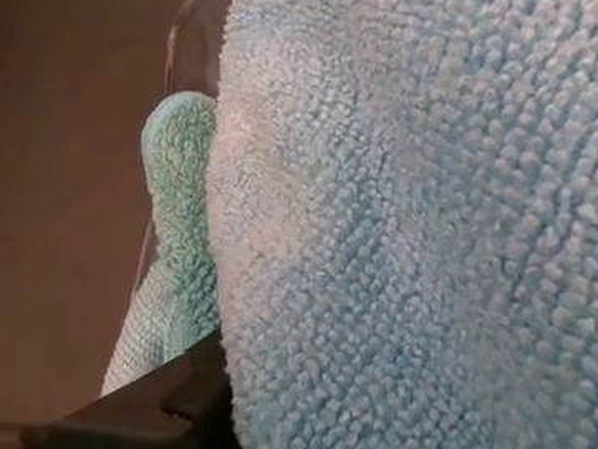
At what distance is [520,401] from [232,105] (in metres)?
0.050

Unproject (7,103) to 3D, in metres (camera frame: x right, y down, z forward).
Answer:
(-0.125, -0.053, 0.257)

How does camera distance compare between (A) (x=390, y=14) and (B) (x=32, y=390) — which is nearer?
(A) (x=390, y=14)

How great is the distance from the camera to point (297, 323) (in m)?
0.063

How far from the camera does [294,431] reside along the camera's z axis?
6.2 centimetres

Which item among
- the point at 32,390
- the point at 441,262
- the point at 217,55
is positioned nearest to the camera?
the point at 441,262

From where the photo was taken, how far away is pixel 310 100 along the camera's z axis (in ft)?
0.216

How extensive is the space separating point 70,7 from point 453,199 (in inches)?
10.27

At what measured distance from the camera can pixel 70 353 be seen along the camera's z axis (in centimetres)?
24.1

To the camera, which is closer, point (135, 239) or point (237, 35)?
point (237, 35)

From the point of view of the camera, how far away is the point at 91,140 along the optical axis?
10.12 inches

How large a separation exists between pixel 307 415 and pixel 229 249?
2.3cm

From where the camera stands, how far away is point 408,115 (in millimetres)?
59

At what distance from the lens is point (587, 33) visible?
52 mm

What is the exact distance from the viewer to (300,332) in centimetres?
6.3

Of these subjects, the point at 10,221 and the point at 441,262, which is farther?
the point at 10,221

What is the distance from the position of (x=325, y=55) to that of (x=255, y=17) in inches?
0.47

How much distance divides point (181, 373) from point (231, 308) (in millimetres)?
11

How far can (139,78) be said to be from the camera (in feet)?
0.865

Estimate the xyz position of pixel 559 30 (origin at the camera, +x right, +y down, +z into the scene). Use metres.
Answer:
(0.027, -0.020, 0.052)

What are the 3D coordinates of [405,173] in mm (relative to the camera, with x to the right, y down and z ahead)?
(12, -6, 60)

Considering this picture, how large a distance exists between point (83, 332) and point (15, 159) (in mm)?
80

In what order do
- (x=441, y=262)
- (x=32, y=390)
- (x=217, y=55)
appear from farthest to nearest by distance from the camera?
(x=217, y=55)
(x=32, y=390)
(x=441, y=262)
